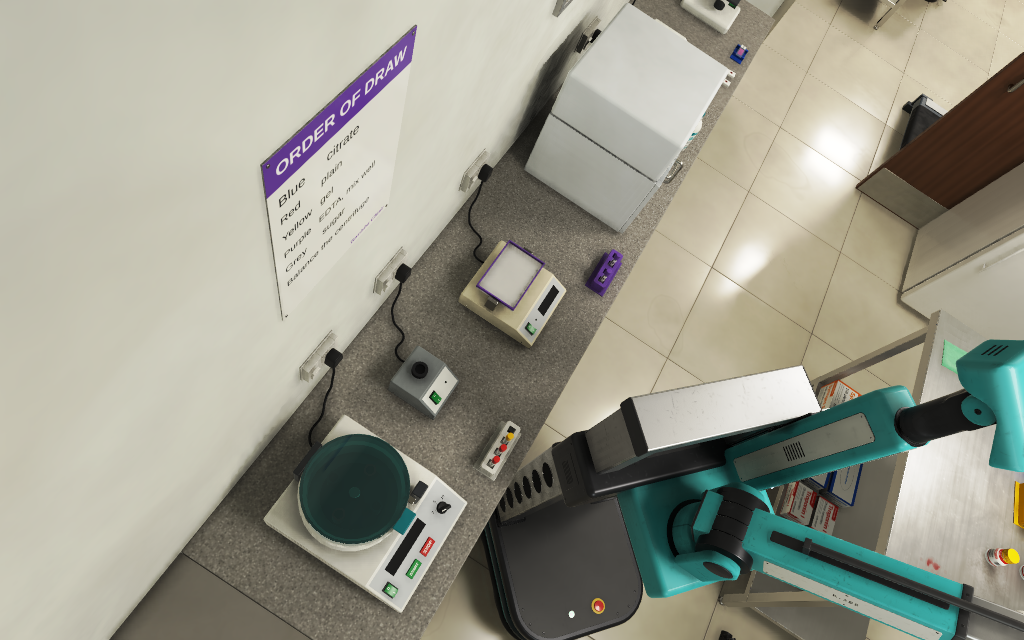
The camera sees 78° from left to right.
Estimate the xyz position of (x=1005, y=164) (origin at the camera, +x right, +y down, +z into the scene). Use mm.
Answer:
(2488, -784, 3201)

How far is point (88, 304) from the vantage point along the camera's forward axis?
0.56 meters

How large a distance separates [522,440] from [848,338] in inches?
91.72

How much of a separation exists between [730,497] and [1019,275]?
2.59m

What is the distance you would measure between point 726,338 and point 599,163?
1537 millimetres

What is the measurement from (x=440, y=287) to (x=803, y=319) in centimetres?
221.3

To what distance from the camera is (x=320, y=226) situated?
0.95m

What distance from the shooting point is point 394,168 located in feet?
3.64

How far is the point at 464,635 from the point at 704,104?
189.1 centimetres

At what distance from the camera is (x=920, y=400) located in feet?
6.81

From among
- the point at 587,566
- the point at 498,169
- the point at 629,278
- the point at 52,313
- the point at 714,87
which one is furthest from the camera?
the point at 629,278

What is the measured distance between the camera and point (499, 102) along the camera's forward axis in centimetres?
153.4

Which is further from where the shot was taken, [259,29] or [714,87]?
[714,87]

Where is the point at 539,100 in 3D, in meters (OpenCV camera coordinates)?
(0.088, -0.699, 2.021)

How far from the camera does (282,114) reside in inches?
26.22

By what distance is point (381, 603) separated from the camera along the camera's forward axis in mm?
1419

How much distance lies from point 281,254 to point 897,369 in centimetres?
331.4

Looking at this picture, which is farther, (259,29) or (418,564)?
(418,564)

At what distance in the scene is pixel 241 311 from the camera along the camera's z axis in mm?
880

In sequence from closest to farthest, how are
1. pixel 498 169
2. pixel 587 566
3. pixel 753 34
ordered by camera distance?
1. pixel 498 169
2. pixel 587 566
3. pixel 753 34

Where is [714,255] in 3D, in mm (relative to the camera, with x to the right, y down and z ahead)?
(1032, -329, 3235)

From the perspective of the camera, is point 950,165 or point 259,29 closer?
point 259,29

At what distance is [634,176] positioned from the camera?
1800 mm
